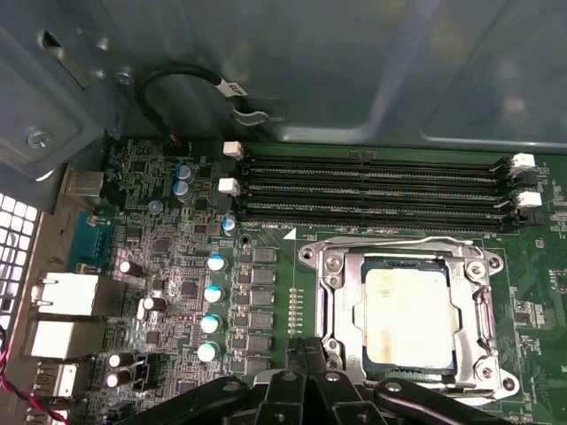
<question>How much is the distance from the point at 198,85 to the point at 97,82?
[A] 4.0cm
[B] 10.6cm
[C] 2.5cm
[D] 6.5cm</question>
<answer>[A]</answer>
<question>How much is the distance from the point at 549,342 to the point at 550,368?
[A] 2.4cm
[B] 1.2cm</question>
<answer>[B]</answer>
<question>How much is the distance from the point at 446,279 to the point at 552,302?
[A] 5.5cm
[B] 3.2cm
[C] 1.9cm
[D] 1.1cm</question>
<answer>[A]</answer>
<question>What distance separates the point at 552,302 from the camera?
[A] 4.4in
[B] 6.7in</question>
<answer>[B]</answer>
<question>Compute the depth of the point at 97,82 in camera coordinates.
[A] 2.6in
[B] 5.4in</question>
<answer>[B]</answer>
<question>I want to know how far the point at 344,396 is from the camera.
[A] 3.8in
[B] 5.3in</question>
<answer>[A]</answer>
